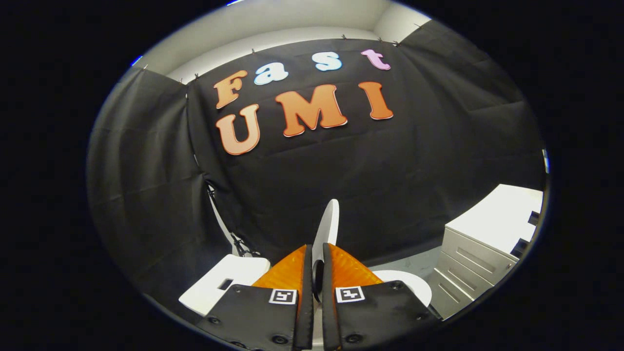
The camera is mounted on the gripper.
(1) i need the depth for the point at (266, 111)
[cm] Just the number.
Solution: 88.5
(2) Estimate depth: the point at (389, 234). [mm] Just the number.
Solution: 1058
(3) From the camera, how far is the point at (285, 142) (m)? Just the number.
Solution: 0.923
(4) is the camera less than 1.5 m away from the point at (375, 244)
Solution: Yes
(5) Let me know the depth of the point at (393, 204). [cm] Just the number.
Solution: 100.0
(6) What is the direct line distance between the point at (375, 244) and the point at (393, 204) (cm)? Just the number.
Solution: 39.3
